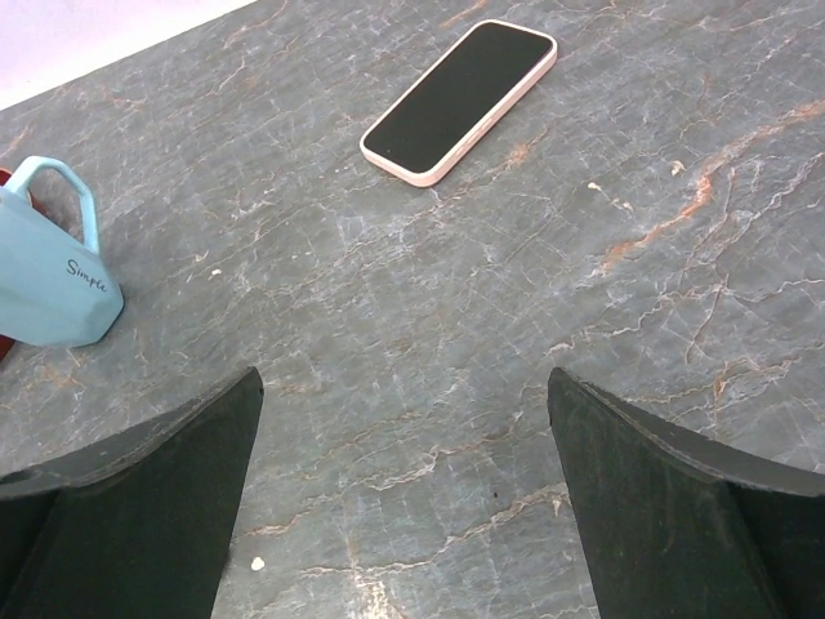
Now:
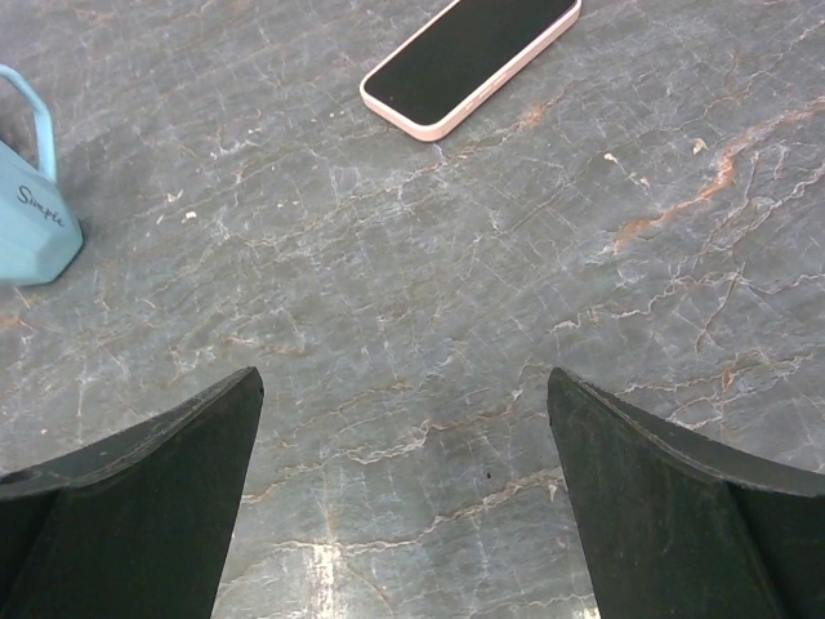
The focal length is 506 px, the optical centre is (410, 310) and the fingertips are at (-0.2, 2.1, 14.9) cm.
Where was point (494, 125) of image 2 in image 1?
[484, 166]
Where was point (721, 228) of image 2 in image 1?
[703, 244]
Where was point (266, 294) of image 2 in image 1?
[285, 339]
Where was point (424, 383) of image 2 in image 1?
[432, 411]
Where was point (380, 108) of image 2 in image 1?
[379, 161]
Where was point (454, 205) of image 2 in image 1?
[451, 243]
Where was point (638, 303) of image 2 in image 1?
[628, 321]
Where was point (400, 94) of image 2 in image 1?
[396, 146]
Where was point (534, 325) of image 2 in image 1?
[531, 349]
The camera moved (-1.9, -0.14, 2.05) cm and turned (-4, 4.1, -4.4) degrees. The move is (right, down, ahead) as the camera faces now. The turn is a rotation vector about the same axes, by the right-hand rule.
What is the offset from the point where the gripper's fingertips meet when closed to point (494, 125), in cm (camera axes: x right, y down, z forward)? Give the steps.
In image 1: (484, 166)
Lens distortion: small
With the camera's turn undone = (484, 166) rotated by (4, -4.1, 4.4) degrees = (461, 133)
Disparity in x = 461 - 494 = -33 px
Pixels from centre = 461 - 410 = 51 px
Depth = (focal length · move right - pixels from centre · move ahead) / disparity = (506 · (-1.9) - 51 · 2.05) / (-33) = (-961.4 - 104.55) / (-33) = -1065.95 / (-33) = 32.3 cm
Right of the camera ≈ 5.4 cm
Down from the camera ≈ -12.0 cm
Offset = (right, down, depth) - fingertips = (5.4, -12.0, 32.3) - (-0.2, 2.1, 14.9) = (5.6, -14.1, 17.4) cm
Is that point where the fingertips would close? no
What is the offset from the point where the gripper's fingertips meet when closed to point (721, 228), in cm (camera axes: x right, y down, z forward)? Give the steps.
In image 1: (703, 244)
Lens distortion: small
With the camera's turn undone = (703, 244) rotated by (4, -4.1, 4.4) degrees = (664, 232)
Disparity in x = 664 - 721 = -57 px
Pixels from centre = 664 - 410 = 254 px
Depth = (focal length · move right - pixels from centre · move ahead) / disparity = (506 · (-1.9) - 254 · 2.05) / (-57) = (-961.4 - 520.7) / (-57) = -1482.1 / (-57) = 26.0 cm
Right of the camera ≈ 16.2 cm
Down from the camera ≈ -4.3 cm
Offset = (right, down, depth) - fingertips = (16.2, -4.3, 26.0) - (-0.2, 2.1, 14.9) = (16.4, -6.4, 11.1) cm
Is that point where the fingertips would close? no
